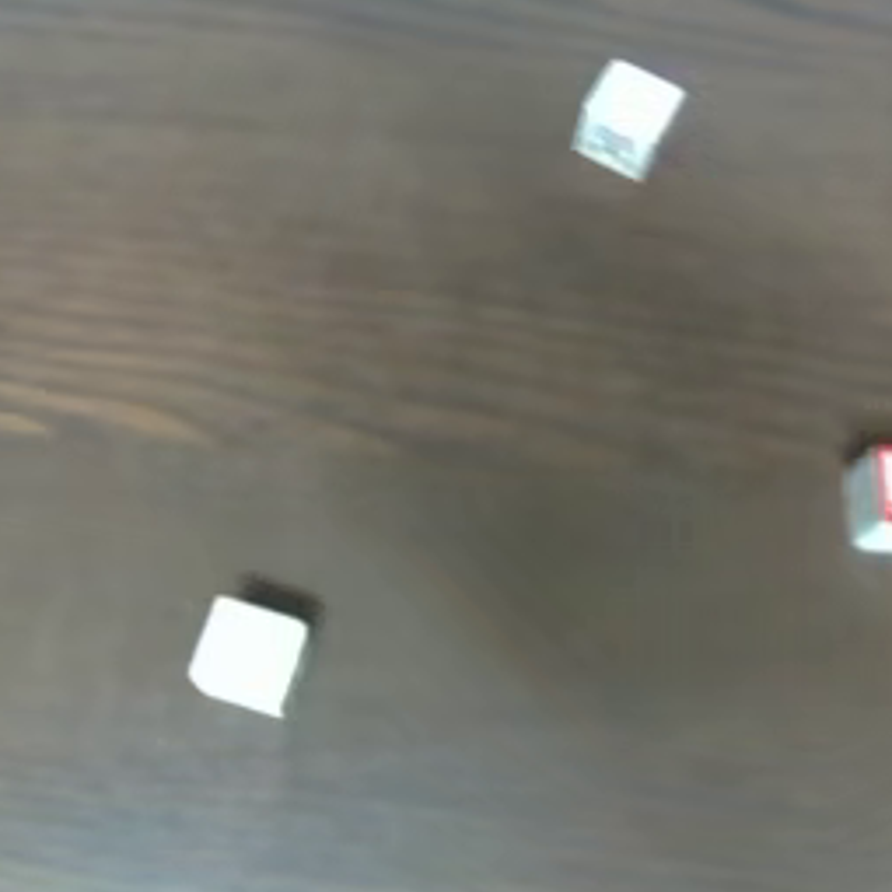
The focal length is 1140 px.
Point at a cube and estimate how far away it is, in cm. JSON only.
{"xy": [634, 99], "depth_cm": 45.8}
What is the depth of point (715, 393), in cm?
44.7
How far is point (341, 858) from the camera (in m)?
0.387
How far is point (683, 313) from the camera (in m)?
0.459
